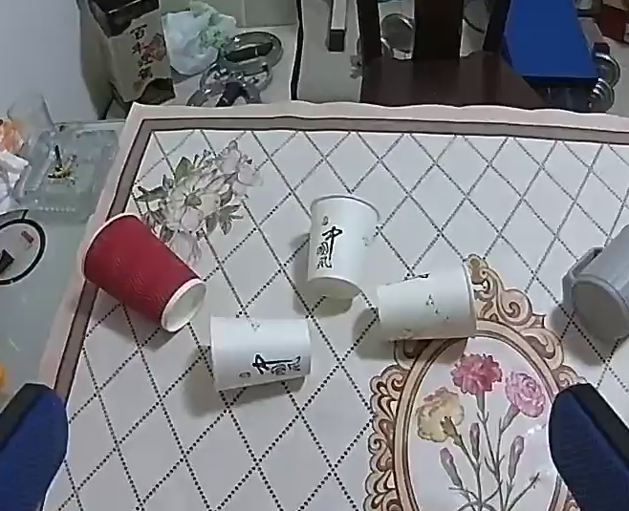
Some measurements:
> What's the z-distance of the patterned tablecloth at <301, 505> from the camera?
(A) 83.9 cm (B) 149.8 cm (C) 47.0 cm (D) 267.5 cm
C
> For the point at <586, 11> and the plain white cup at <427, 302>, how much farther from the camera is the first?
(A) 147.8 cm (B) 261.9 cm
A
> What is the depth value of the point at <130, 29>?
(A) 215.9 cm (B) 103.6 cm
B
